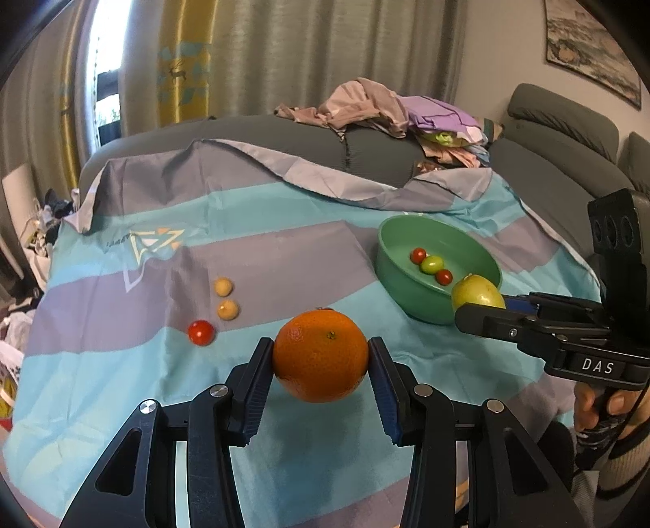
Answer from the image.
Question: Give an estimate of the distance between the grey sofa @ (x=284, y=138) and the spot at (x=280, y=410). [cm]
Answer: 61.4 cm.

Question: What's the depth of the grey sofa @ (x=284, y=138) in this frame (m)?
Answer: 0.573 m.

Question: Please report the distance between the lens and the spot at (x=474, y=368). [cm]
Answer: 24.5 cm.

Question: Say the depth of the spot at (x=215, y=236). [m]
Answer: 0.430 m.

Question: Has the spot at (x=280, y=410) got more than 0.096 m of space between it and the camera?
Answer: Yes.

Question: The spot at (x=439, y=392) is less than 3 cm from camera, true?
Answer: No.

